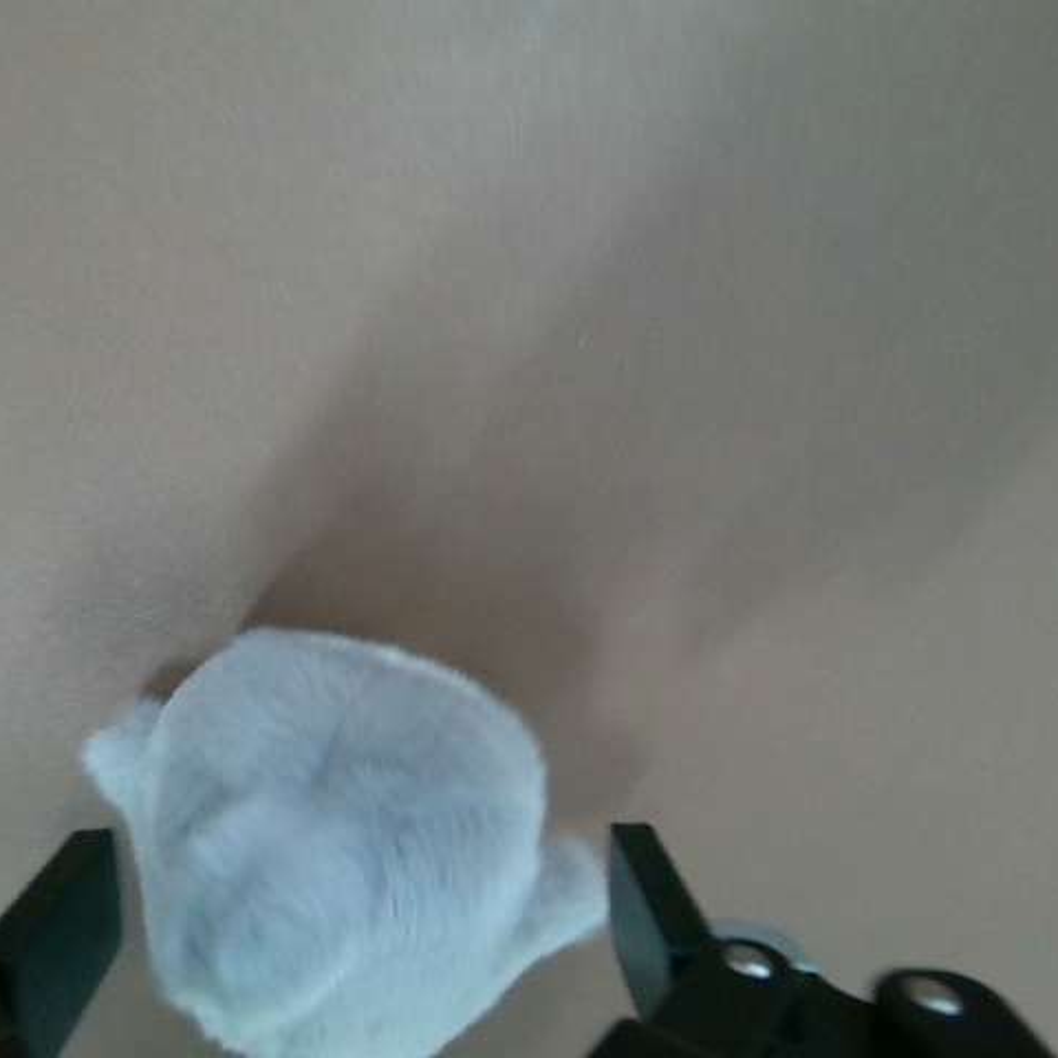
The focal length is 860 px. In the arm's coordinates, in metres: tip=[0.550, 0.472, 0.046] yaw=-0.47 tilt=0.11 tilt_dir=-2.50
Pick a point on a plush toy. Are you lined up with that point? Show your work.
Plush toy: at (331, 799)
Going straight down, the gripper lands at: (365, 842)
Offset right in the image ≈ -0.005 m
Offset up in the image ≈ 0.013 m
Image right, in the arm's axes = (cos(yaw), sin(yaw)) = (cos(-0.47), sin(-0.47)) = (0.892, -0.453)
Image up, in the arm's axes = (-sin(yaw), cos(yaw)) = (0.453, 0.892)
Move = offset right × image right + offset up × image up = -0.005 × (0.892, -0.453) + 0.013 × (0.453, 0.892) = (0.001, 0.014) m
Goal = tip + move = (0.550, 0.472) + (0.001, 0.014) = (0.551, 0.486) m
Distance to move = √(0.001² + 0.014²) = 0.014 m
Lined up (within 0.02 m)? 0.014 < 0.02, so yes
